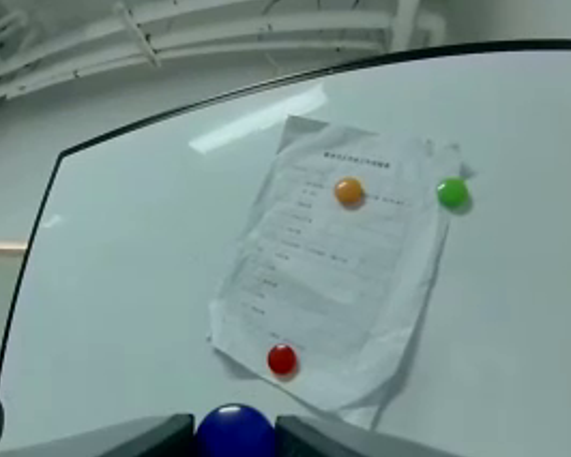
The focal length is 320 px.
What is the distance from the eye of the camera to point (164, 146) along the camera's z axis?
0.506 meters

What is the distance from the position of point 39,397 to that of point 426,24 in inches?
73.20

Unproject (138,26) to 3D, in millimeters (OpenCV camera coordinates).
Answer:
(-723, -1078, 1458)

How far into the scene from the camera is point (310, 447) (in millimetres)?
78

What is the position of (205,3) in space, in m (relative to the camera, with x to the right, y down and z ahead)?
(-0.345, -1.089, 1.375)

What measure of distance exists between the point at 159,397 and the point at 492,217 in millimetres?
404

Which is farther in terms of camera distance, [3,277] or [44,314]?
[3,277]

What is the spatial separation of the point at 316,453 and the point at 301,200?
0.313m

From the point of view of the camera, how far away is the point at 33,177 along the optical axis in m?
1.738

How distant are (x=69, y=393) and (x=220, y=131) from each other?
45.5cm

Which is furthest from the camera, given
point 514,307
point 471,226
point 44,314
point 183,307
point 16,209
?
point 16,209

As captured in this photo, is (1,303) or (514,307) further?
(1,303)

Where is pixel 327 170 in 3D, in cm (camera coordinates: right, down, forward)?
(4.9, -6.7, 37.9)

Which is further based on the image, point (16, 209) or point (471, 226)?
point (16, 209)

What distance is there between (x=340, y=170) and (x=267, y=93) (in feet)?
0.621

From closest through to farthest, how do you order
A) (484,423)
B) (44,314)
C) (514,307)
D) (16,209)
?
(484,423) < (514,307) < (44,314) < (16,209)

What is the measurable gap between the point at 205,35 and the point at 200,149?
1.435m

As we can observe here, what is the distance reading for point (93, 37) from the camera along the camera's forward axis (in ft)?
4.799

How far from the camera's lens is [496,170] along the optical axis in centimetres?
31.3

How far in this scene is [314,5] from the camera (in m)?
1.624

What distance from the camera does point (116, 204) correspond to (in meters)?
0.493

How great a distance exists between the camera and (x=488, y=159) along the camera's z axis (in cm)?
32.1

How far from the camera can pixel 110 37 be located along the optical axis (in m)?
1.598
